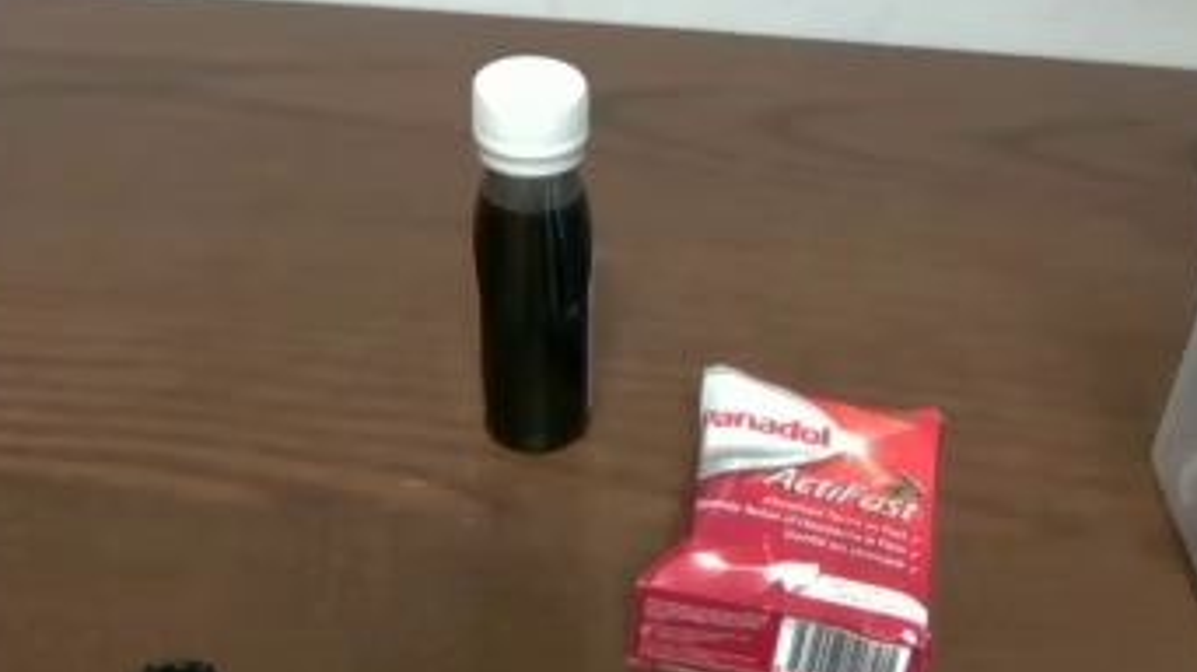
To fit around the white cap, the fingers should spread 28 mm.
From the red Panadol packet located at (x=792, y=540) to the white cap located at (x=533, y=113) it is 123 mm.
